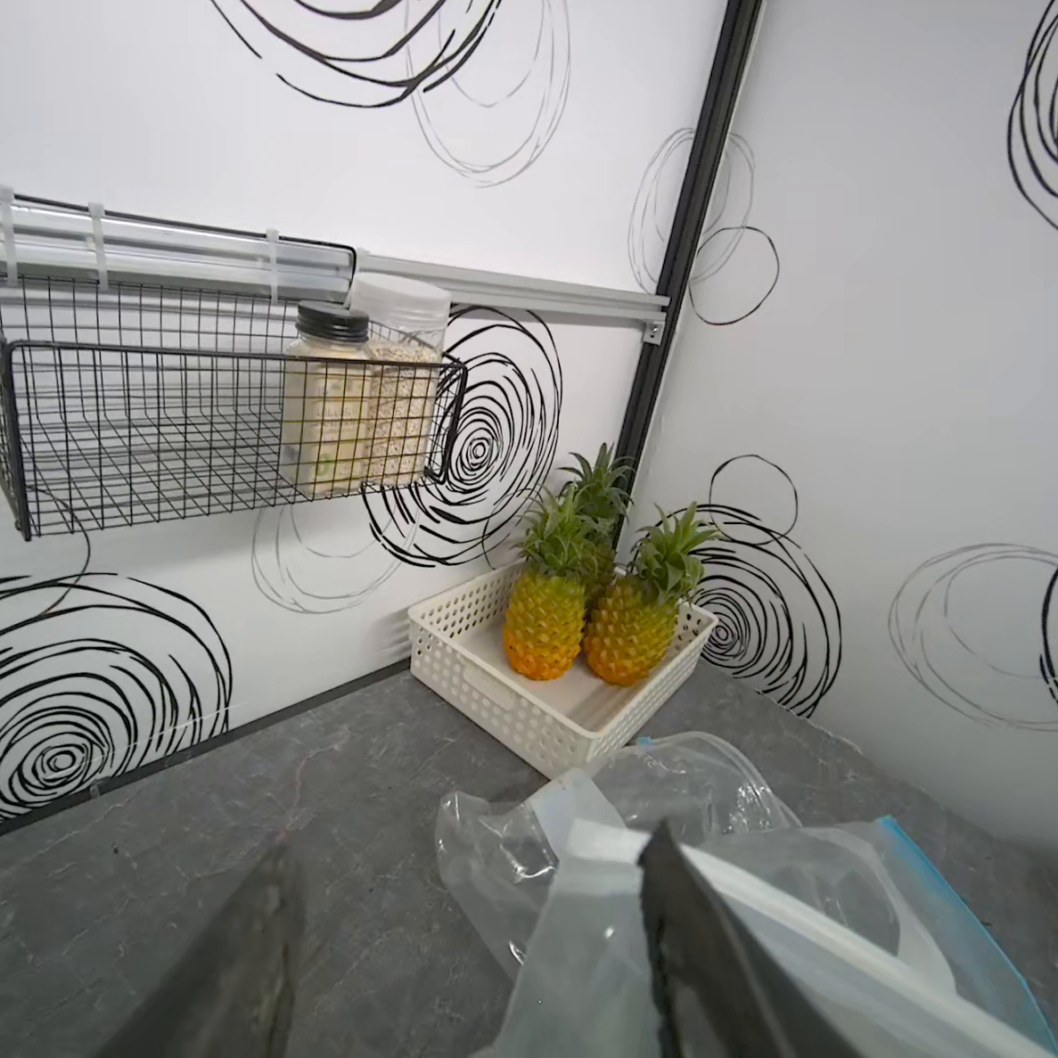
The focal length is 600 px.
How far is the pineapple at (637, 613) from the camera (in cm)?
69.0
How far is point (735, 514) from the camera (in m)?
0.84
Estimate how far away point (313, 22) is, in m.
0.43
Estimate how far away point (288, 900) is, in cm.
8.5
